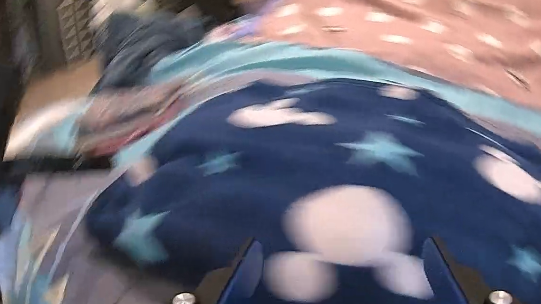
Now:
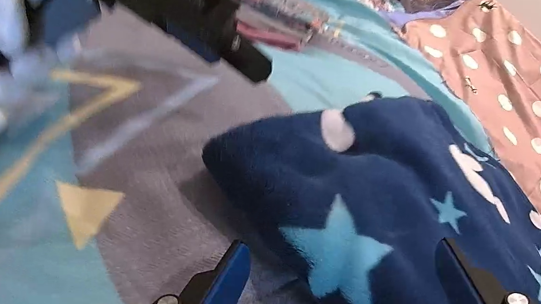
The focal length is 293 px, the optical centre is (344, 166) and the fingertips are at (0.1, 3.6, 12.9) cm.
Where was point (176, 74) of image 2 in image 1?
[75, 206]
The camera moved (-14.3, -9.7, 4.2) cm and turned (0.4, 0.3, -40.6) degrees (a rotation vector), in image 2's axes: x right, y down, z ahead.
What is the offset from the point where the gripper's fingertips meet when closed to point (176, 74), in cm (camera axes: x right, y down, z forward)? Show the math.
In image 1: (75, 206)
Lens distortion: too large to triangulate
Depth by eye ~ 18.0 cm
Right of the camera ~ -12.2 cm
Down from the camera ~ -6.6 cm
Offset = (right, down, depth) - fingertips = (-12.2, -6.6, 18.0) - (0.1, 3.6, 12.9) = (-12.3, -10.2, 5.1) cm
Between the fingers? no
